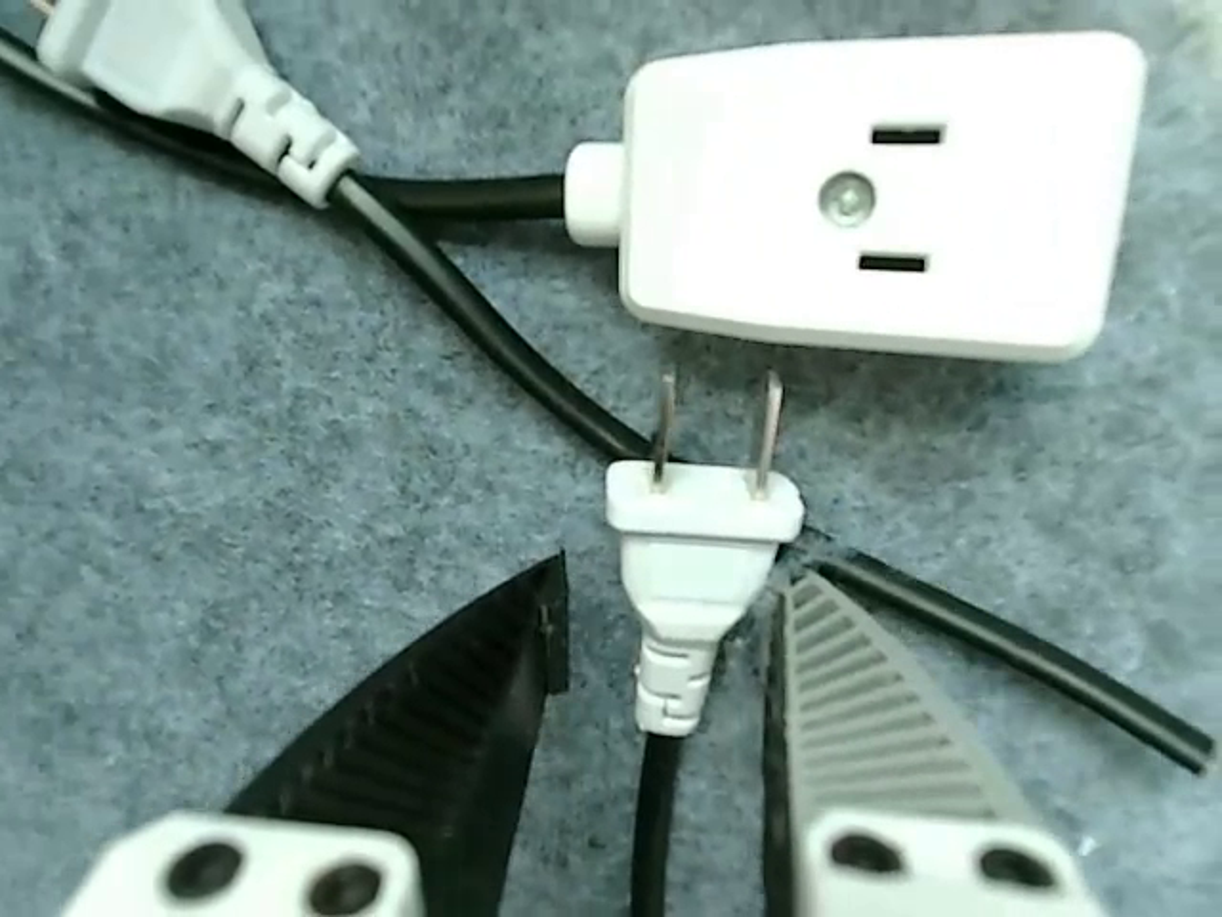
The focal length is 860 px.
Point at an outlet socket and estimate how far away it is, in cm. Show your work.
Pixel: (869, 191)
Endpoints: (568, 196), (1125, 196)
Apparent size = 1125 - 568 = 557 px
Actual size ≈ 6.8 cm
Distance = focal length × actual size / apparent size = 860 × 6.8 / 557 = 10.5 cm
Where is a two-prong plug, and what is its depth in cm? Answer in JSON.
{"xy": [701, 526], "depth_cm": 12.4}
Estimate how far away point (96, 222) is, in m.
0.144
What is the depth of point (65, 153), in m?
0.141
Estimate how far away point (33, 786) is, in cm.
17.9
